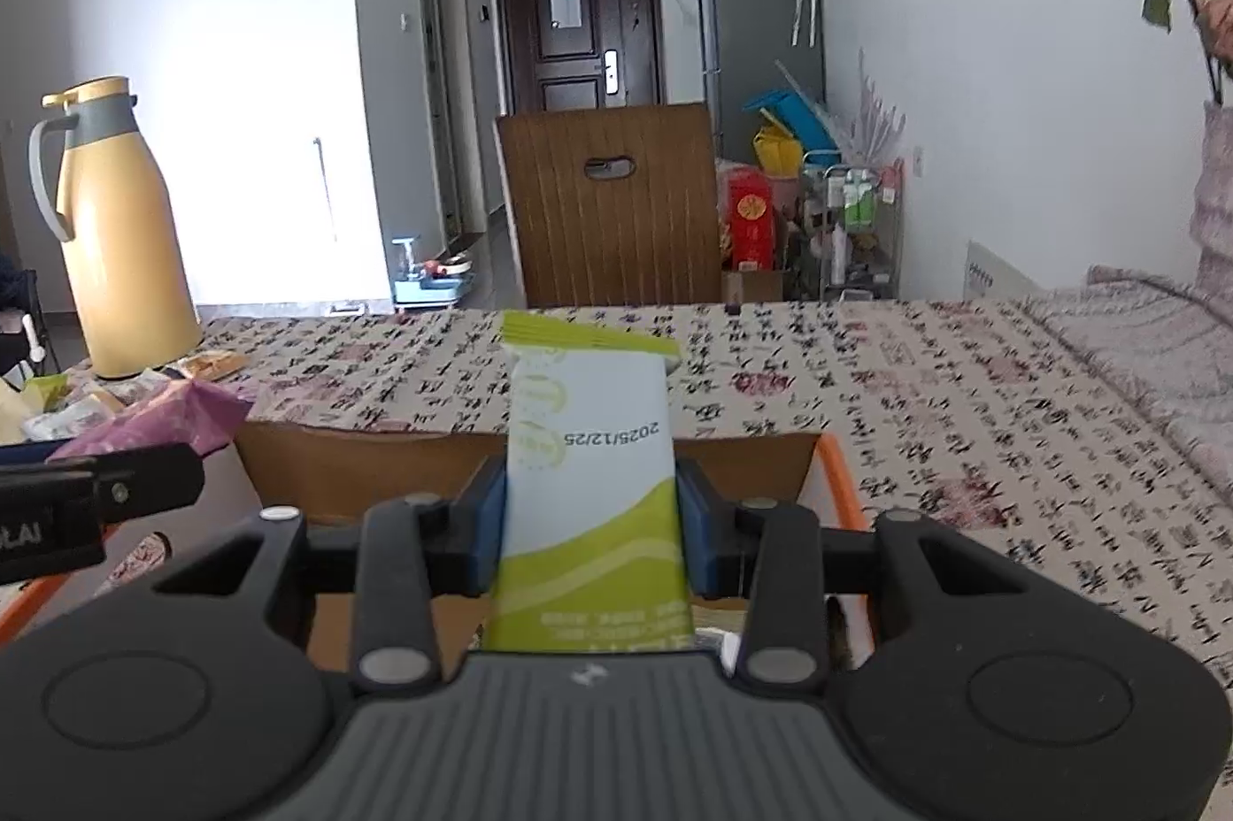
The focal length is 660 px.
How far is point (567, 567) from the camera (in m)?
0.10
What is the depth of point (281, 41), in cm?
245.8
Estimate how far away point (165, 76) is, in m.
2.54
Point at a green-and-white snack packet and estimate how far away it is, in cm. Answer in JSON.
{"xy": [589, 476], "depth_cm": 11.5}
